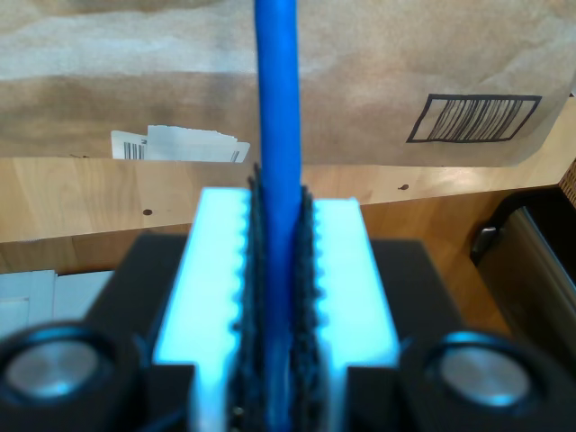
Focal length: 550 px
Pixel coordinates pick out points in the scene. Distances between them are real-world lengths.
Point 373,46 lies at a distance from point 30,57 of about 17.3 cm.
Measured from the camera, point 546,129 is 36.9 cm away.
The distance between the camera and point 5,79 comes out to 26.8 cm.
